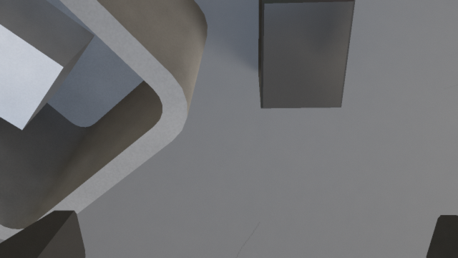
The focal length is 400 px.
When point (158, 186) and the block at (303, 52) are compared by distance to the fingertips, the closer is the block at (303, 52).
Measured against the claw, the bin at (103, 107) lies left.
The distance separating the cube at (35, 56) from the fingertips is 11.7 cm.
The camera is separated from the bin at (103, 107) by 22.0 cm.
